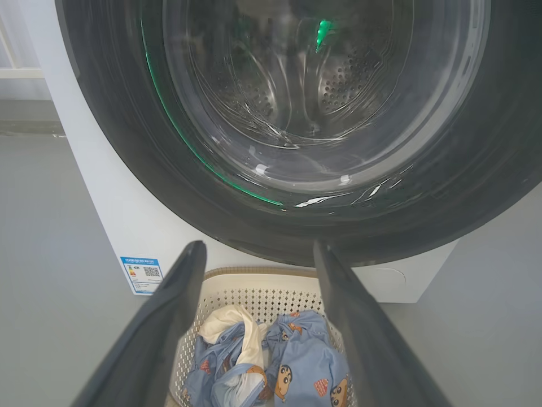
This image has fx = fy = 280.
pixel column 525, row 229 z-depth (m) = 0.811
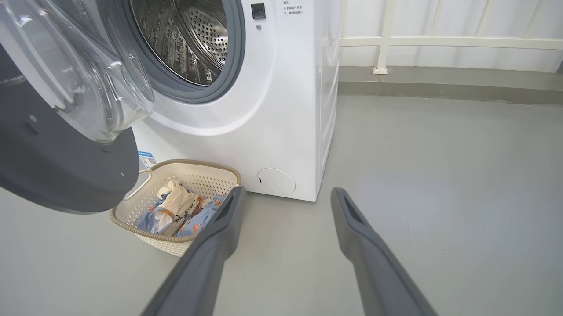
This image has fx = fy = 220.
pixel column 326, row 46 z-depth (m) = 0.413
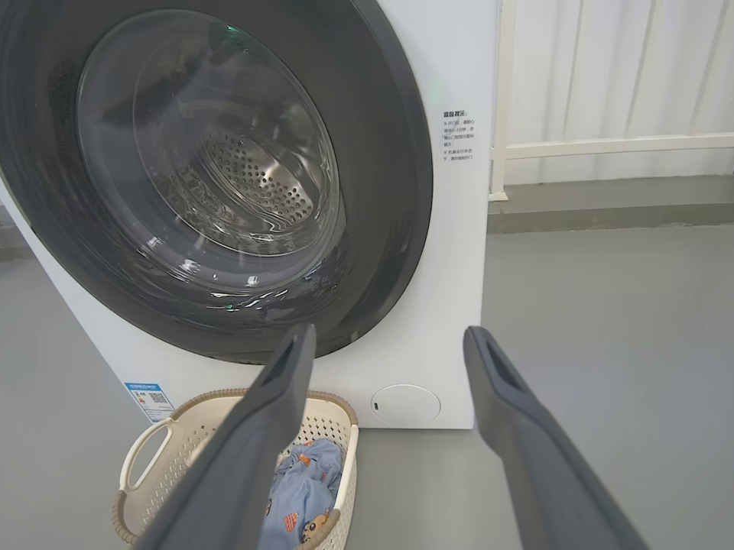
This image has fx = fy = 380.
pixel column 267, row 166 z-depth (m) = 0.440
